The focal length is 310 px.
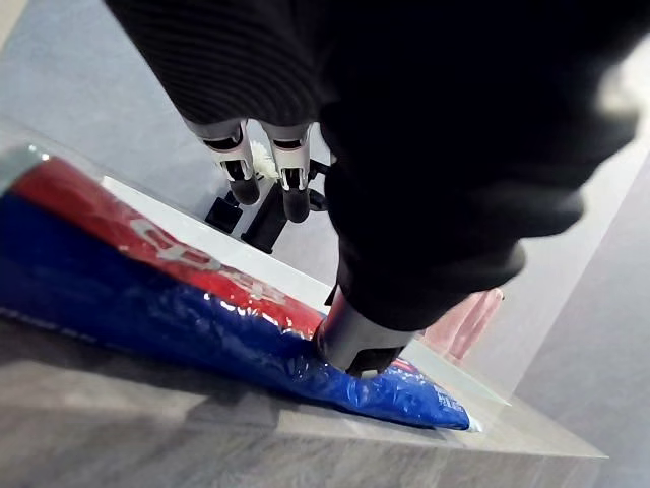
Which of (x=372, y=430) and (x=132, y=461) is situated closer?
(x=132, y=461)

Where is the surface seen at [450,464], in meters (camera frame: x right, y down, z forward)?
(0.052, 0.094, 0.137)

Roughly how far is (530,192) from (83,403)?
0.240ft

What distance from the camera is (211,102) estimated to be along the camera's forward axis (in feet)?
0.282

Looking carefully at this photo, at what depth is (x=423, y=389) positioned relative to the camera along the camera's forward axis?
128mm

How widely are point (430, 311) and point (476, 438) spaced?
146 mm

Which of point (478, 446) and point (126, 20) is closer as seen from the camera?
point (126, 20)

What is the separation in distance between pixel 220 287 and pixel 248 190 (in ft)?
0.356

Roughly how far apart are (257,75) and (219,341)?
64 millimetres

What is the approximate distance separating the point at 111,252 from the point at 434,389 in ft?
0.427

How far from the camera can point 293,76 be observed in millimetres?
72

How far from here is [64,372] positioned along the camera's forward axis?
0.154 ft

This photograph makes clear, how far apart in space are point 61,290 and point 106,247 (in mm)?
11

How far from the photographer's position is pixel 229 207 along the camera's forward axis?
1.955 ft

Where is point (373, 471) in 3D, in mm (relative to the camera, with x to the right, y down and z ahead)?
(13, 69, 98)

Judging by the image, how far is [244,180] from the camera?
0.169 meters

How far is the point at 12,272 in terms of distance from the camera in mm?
56

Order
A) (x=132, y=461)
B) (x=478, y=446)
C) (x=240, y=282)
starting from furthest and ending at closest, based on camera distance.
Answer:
(x=478, y=446), (x=240, y=282), (x=132, y=461)

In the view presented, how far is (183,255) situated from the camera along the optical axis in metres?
0.081

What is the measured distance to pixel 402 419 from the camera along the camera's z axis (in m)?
0.116

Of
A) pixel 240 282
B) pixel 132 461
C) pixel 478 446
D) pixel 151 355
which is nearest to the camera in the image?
pixel 132 461

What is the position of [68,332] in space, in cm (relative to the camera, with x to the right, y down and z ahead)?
(-5.5, 1.6, 6.3)
